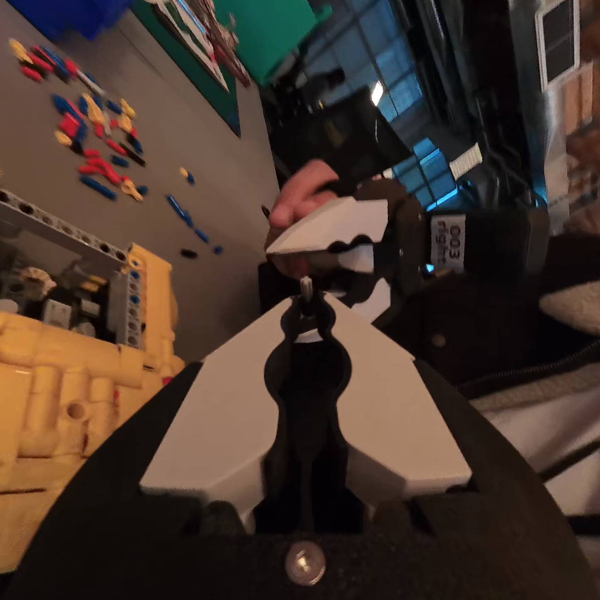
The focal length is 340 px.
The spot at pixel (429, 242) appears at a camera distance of 26.7 centimeters.
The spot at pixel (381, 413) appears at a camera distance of 7.6 centimeters.
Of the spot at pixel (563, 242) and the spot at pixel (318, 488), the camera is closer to the spot at pixel (318, 488).
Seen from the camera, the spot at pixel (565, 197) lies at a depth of 422.3 centimeters.
